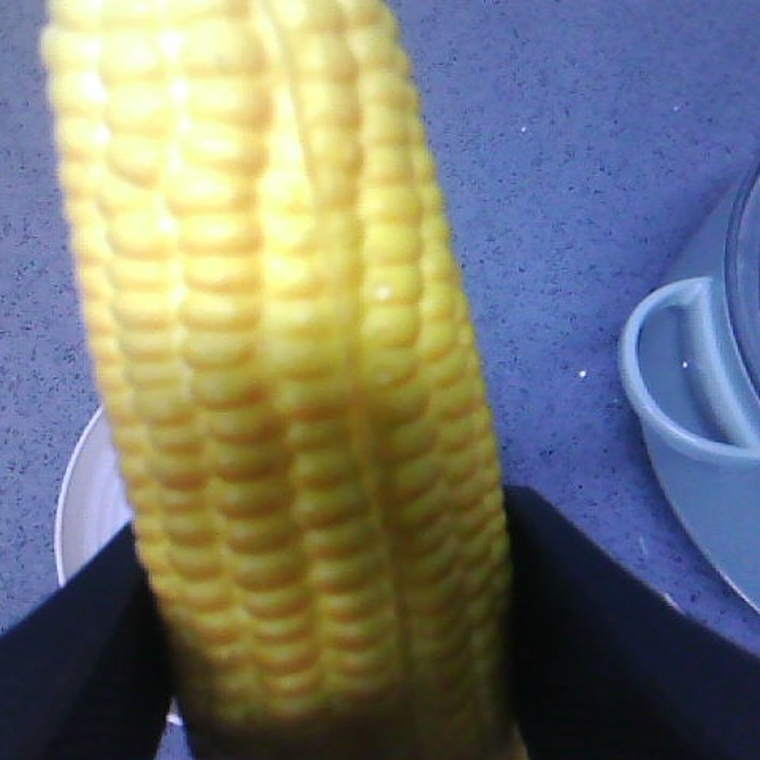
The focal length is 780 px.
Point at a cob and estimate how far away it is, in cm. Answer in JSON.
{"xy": [283, 340], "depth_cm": 7.8}
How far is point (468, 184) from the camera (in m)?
0.468
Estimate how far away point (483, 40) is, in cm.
51.0
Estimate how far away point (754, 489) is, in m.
0.297
